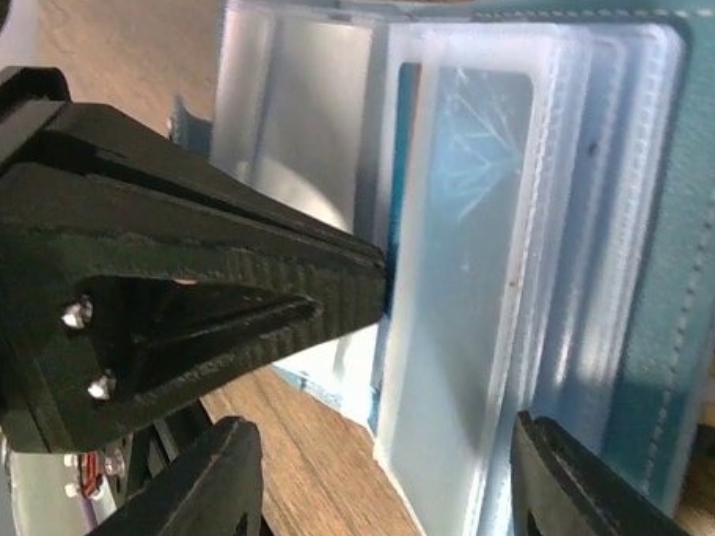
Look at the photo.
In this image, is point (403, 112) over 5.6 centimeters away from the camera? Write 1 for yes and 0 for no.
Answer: 1
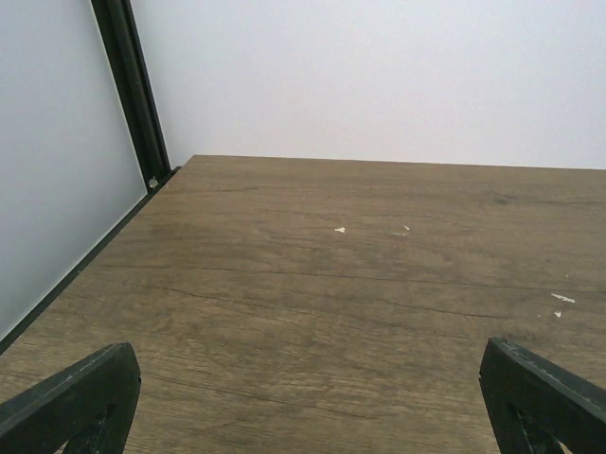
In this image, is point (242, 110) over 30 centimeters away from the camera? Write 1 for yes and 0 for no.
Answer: 1
